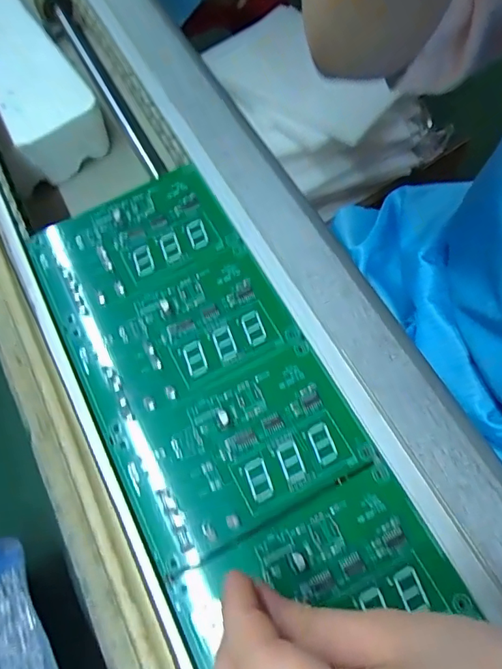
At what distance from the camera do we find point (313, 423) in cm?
26.8

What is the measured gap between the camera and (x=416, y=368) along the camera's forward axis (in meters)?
0.263

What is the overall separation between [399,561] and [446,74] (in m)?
0.249

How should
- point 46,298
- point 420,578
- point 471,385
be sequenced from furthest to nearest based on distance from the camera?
point 471,385, point 46,298, point 420,578

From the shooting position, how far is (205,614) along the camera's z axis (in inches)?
9.31

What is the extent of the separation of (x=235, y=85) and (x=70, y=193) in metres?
0.364

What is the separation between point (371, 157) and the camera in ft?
2.446

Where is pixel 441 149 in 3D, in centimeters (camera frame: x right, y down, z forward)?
(31.4, -30.5, 82.0)

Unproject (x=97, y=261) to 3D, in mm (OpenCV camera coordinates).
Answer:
(-98, -47, 318)

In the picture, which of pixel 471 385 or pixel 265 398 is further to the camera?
pixel 471 385

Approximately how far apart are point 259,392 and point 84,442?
97 millimetres

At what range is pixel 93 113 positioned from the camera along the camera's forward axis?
0.451 m

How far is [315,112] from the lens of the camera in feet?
2.361

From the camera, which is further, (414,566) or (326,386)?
(326,386)

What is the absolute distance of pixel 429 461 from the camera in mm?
246

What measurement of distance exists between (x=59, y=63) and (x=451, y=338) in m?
0.452

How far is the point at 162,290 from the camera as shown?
0.308 metres

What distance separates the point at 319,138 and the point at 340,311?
504mm

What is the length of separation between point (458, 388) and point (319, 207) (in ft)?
1.662

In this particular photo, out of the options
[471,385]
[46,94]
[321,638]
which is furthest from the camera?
[46,94]

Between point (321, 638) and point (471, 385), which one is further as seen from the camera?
point (471, 385)

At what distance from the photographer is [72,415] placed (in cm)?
27.1

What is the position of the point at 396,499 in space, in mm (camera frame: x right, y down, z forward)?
(73, 83, 250)
